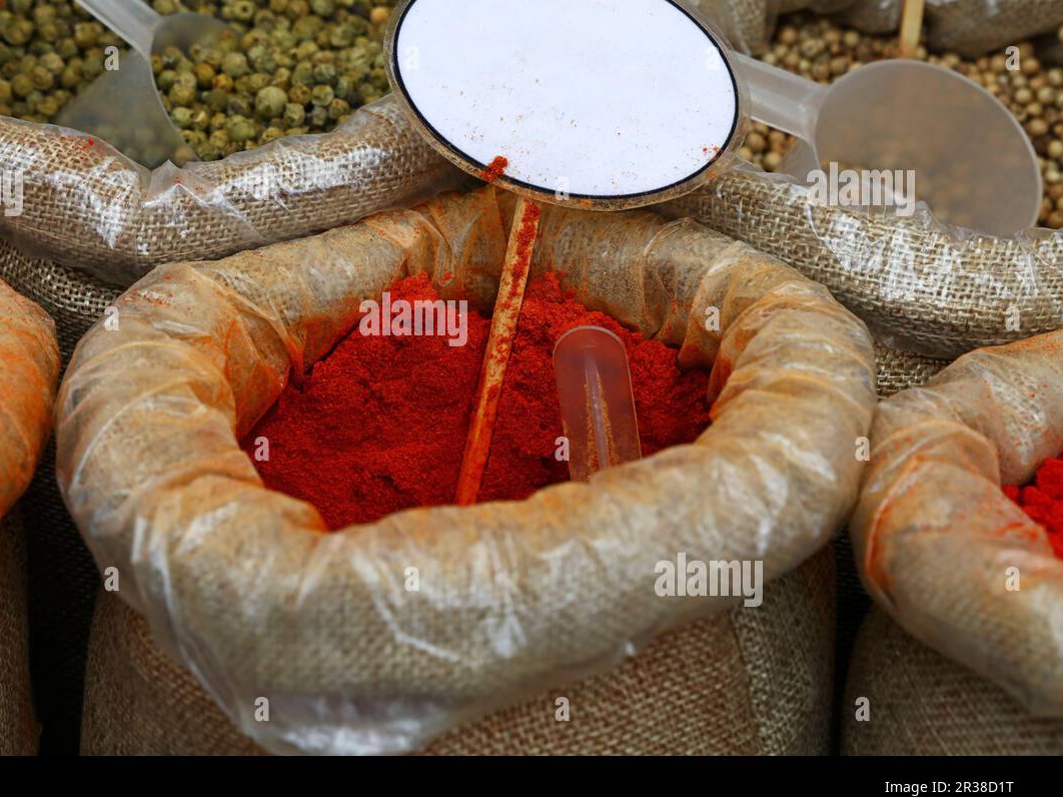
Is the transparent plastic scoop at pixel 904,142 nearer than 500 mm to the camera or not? Nope.
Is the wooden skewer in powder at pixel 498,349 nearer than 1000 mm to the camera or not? Yep.
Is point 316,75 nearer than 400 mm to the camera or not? Nope.
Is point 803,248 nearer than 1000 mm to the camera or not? Yep.
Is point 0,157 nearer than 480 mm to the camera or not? Nope.
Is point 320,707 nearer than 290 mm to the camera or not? Nope.
